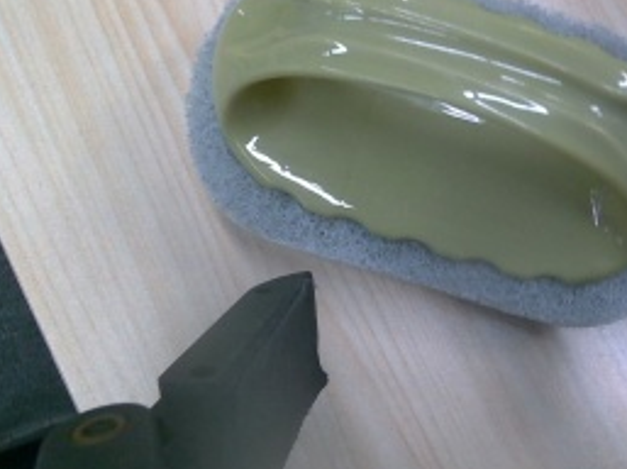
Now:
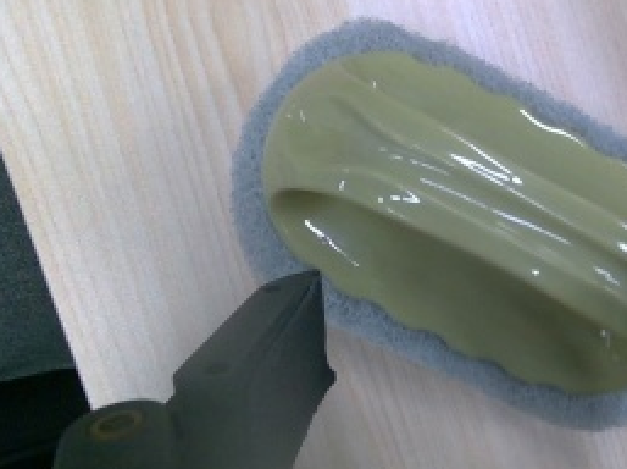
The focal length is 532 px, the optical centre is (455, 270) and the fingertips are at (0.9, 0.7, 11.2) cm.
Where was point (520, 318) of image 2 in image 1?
[503, 202]
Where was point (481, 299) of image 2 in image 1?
[458, 188]
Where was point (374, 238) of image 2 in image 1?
[338, 137]
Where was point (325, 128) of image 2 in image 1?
[263, 11]
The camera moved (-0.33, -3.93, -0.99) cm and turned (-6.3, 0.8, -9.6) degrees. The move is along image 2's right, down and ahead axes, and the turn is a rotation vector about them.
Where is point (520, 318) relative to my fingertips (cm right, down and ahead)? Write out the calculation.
Match in image 1: (503, 202)
Lens distortion: small
Corrected for the turn = (503, 202) rotated by (6.3, -0.8, 9.6) degrees = (512, 150)
Parallax in y = 150 - 318 = -168 px
Pixels from centre = 150 - 270 = -120 px
Depth = (focal length * move down - pixels from centre * move ahead) / parallax = (532 * (-3.93) - (-120) * (-0.99)) / (-168) = (-2090.76 - 118.8) / (-168) = -2209.56 / (-168) = 13.2 cm
Right of the camera = (x - centre x) * depth / focal length = (520 - 455) * 13.2 / 532 = 1.6 cm
Down from the camera = (y - centre y) * depth / focal length = (318 - 270) * 13.2 / 532 = 1.2 cm
From the fingertips = (right, down, depth) - fingertips = (1.6, 1.2, 13.2) - (0.9, 0.7, 11.2) = (0.7, 0.5, 2.0) cm
Between the fingers? no
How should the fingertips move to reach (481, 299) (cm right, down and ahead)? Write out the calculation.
Match in image 1: (458, 188)
Lens distortion: small
Corrected for the turn = (458, 188) rotated by (6.3, -0.8, 9.6) degrees = (470, 128)
Parallax in y = 128 - 299 = -171 px
Pixels from centre = 128 - 270 = -142 px
Depth = (focal length * move down - pixels from centre * move ahead) / parallax = (532 * (-3.93) - (-142) * (-0.99)) / (-171) = (-2090.76 - 140.58) / (-171) = -2231.34 / (-171) = 13.0 cm
Right of the camera = (x - centre x) * depth / focal length = (481 - 455) * 13.0 / 532 = 0.6 cm
Down from the camera = (y - centre y) * depth / focal length = (299 - 270) * 13.0 / 532 = 0.7 cm
From the fingertips = (right, down, depth) - fingertips = (0.6, 0.7, 13.0) - (0.9, 0.7, 11.2) = (-0.3, 0.0, 1.8) cm
Between the fingers? no
